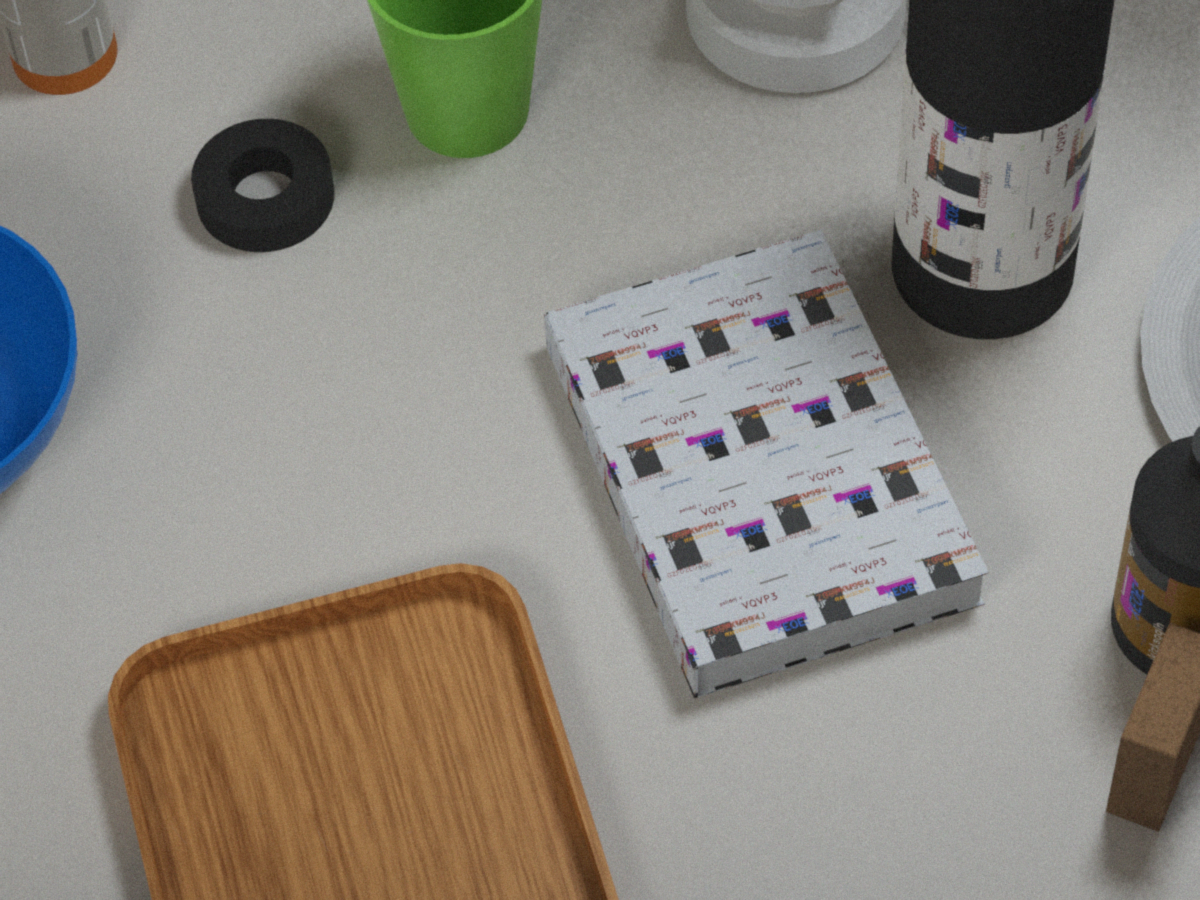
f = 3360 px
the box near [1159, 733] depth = 1.40m
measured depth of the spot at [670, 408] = 1.54m
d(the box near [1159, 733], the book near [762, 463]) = 0.23m
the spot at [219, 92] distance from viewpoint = 1.69m
